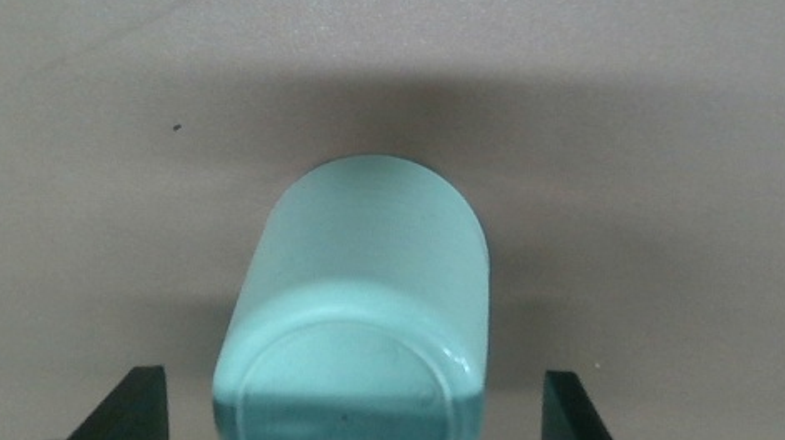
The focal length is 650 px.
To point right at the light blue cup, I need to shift 0.0 centimetres to the left and 2.0 centimetres up.
